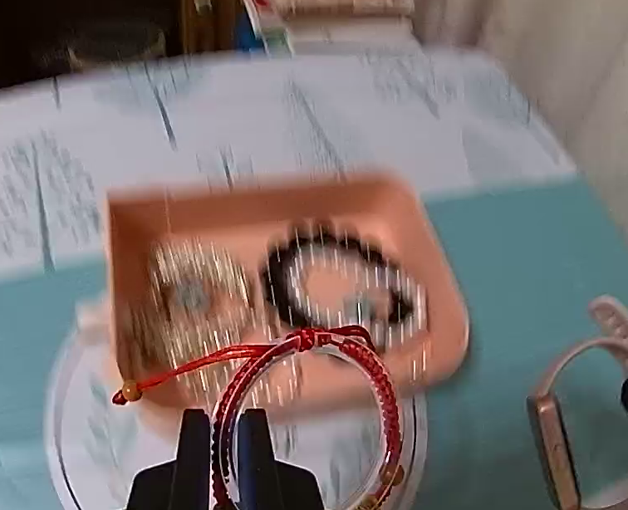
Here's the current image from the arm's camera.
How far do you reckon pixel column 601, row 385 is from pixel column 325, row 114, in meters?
0.289 meters or so.
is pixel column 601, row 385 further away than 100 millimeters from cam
Yes
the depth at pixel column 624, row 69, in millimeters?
About 415 millimeters.
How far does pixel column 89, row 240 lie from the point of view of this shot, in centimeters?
Approximately 30.0 centimeters.
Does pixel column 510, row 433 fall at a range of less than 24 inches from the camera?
Yes
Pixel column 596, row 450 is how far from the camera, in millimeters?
The camera is 274 millimeters from pixel column 596, row 450.
